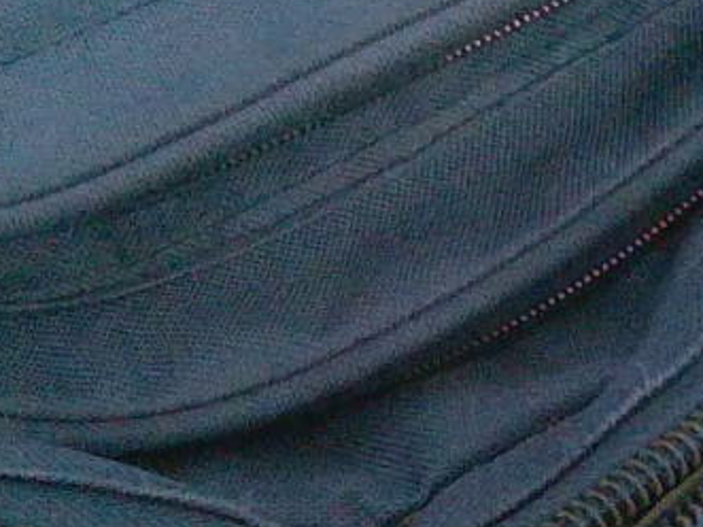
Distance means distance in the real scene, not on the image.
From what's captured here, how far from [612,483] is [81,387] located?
0.266 ft

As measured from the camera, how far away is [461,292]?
128 mm

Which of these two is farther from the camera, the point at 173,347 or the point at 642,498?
the point at 173,347

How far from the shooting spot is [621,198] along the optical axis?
0.133 metres

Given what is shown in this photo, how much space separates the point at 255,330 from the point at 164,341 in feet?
0.045

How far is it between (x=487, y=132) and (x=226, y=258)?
45 millimetres

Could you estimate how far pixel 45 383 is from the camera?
0.423ft

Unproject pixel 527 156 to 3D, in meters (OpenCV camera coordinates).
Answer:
(0.028, -0.017, 0.133)

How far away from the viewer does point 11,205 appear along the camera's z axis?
12.5cm

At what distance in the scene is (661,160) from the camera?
13.4 cm

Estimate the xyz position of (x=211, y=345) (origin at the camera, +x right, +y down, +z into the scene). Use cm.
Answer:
(-2.1, 1.2, 12.6)

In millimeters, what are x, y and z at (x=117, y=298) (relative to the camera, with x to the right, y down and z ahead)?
(-34, 5, 128)

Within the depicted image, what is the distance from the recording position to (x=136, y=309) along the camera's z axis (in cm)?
12.8

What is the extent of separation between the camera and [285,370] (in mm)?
123

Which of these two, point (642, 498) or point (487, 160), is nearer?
point (642, 498)

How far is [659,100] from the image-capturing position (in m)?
0.135

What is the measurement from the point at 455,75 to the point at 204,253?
47mm

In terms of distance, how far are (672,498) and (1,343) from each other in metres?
0.099

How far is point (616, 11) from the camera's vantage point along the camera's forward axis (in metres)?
0.134

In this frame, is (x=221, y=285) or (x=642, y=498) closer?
(x=642, y=498)

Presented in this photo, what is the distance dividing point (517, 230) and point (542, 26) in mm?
32
